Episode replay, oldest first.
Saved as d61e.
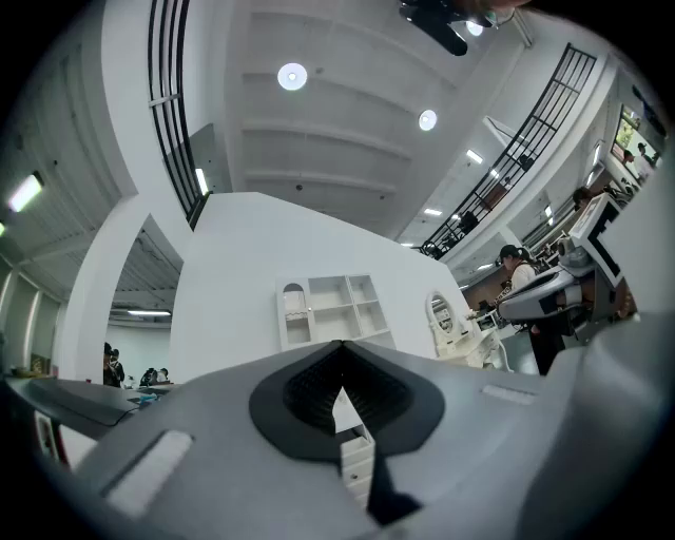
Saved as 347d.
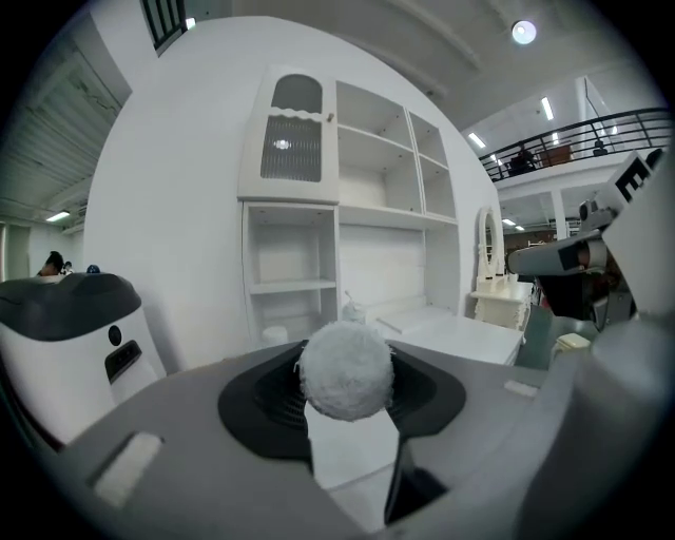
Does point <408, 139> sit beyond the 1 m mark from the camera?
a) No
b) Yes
a) No
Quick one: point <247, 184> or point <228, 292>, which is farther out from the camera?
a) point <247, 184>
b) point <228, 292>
b) point <228, 292>
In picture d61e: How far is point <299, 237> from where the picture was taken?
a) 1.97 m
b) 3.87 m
a) 1.97 m
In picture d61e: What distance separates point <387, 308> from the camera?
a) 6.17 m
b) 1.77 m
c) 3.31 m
b) 1.77 m
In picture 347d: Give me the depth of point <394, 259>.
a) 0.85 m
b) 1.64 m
a) 0.85 m
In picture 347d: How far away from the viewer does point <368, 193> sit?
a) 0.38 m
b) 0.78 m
b) 0.78 m
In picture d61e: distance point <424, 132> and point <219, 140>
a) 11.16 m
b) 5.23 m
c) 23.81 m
b) 5.23 m
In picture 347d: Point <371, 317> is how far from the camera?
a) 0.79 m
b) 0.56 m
a) 0.79 m
